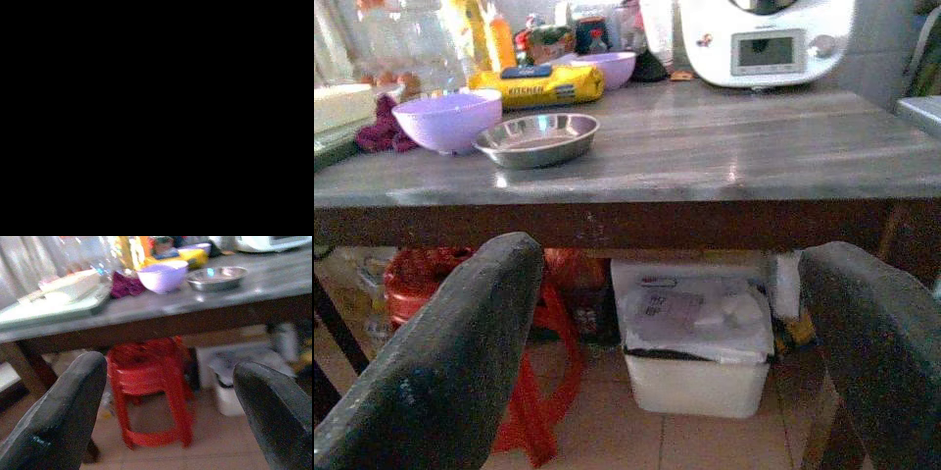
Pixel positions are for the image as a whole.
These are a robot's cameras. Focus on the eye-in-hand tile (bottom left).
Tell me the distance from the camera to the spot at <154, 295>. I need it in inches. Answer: 22.0in.
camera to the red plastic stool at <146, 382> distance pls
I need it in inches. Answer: 29.4in.
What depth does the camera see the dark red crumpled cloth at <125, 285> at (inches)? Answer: 23.8in.
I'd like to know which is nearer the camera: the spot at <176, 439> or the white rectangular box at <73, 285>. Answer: The white rectangular box at <73, 285>.
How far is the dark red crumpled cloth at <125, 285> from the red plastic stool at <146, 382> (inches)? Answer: 13.9in.
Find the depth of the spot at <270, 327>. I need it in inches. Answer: 41.6in.
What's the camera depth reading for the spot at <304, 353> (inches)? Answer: 36.8in.
